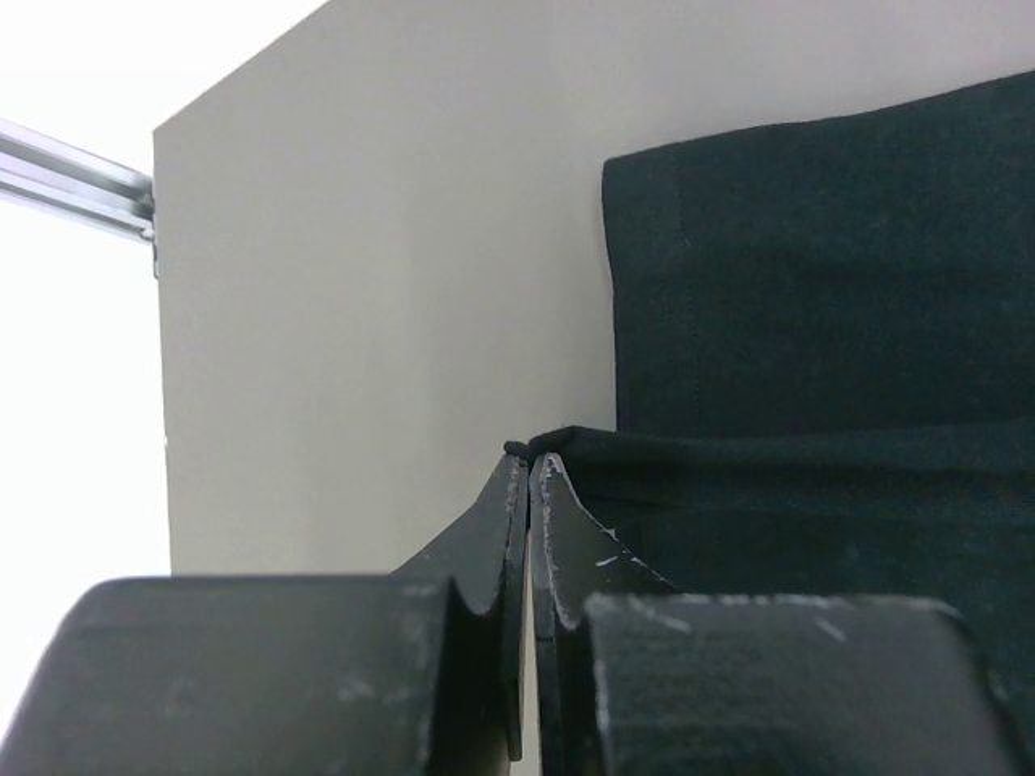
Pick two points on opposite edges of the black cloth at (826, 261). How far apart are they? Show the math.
Real size: about 8.3 cm
Opposite edges: (817, 121), (838, 429)
Apparent size = sqrt((838 - 817)^2 + (429 - 121)^2) = 309 px
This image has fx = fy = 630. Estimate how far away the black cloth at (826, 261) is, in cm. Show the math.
Distance from the camera = focal length * real size / apparent size = 630 * 8.3 / 309 = 16.9 cm
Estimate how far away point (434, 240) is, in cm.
23.3
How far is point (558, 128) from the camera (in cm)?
21.2
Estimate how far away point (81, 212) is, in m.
0.354
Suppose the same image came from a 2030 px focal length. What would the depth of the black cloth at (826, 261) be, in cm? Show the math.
Distance from the camera = focal length * real size / apparent size = 2030 * 8.3 / 309 = 54.5 cm
